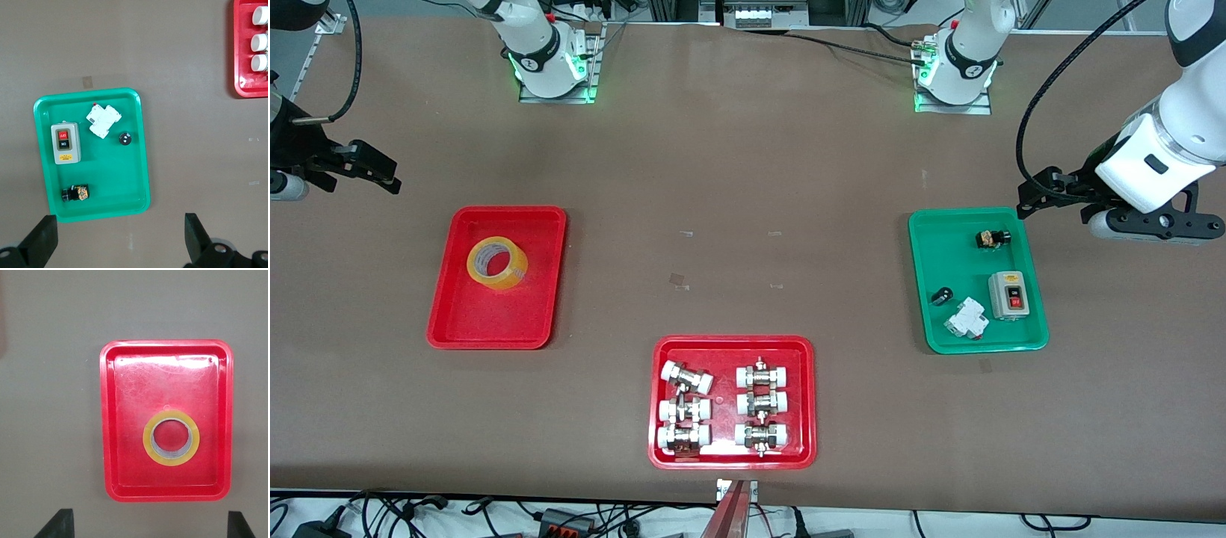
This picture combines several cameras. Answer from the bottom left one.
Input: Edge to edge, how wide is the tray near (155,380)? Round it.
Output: 26 cm
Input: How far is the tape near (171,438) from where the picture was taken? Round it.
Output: 56 cm
